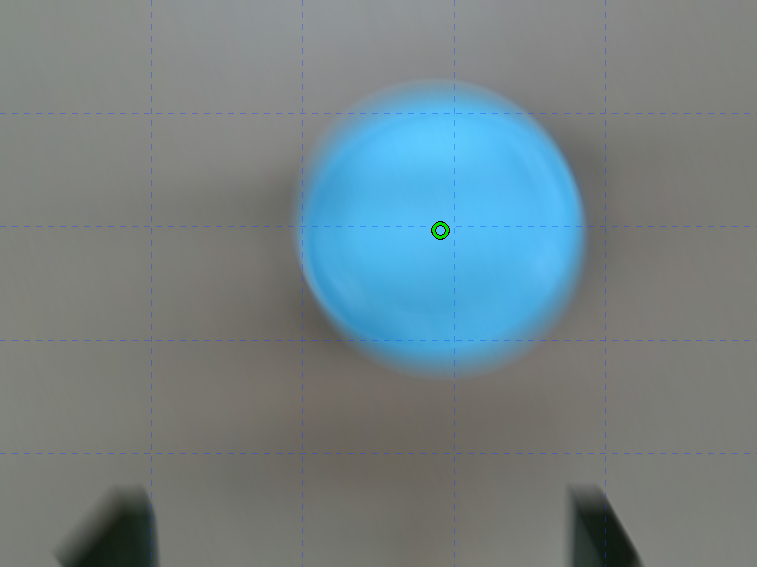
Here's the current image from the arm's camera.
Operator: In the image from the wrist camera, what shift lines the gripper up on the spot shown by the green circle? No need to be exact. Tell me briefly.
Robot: 33 millimetres to the right and 43 millimetres up should do it.
